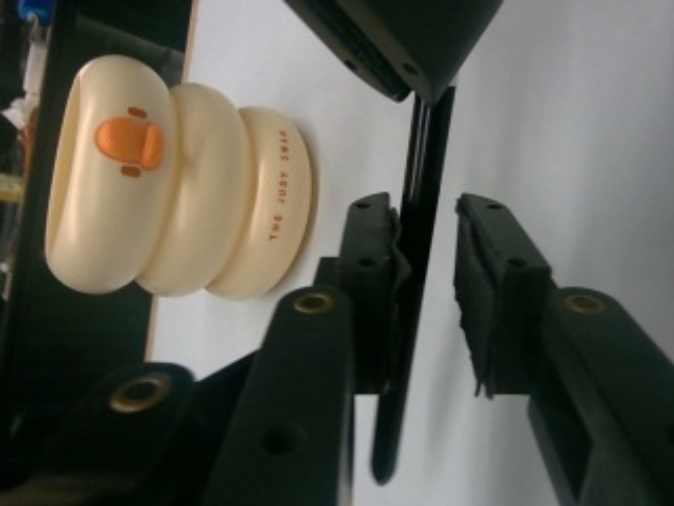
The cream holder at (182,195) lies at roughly 0.182 metres from the camera.
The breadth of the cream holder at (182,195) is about 0.129 metres.
